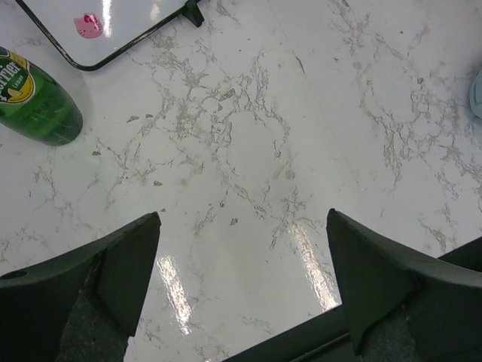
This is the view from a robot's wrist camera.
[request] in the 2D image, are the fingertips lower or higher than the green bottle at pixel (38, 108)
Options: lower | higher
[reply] lower
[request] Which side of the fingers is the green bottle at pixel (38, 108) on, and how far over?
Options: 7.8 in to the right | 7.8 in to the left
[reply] 7.8 in to the left
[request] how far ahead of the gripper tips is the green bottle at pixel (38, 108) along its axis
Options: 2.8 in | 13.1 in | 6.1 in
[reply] 6.1 in
